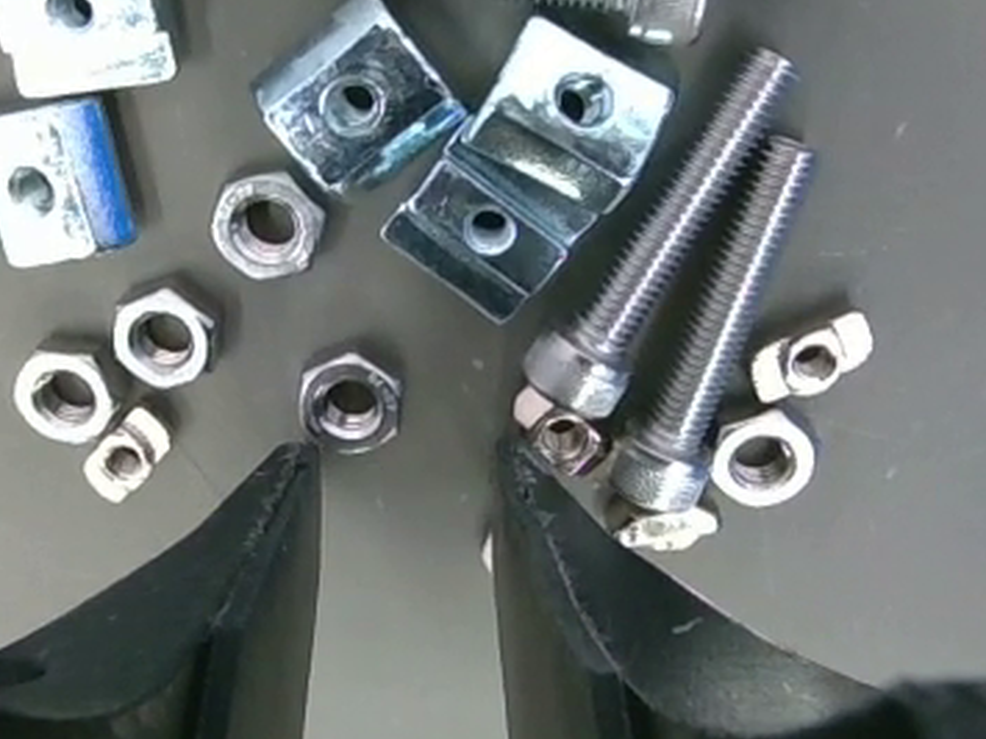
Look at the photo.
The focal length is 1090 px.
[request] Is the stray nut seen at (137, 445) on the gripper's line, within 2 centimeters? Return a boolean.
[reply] False
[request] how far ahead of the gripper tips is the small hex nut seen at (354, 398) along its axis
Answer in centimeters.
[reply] Looks like 0.7 centimeters.
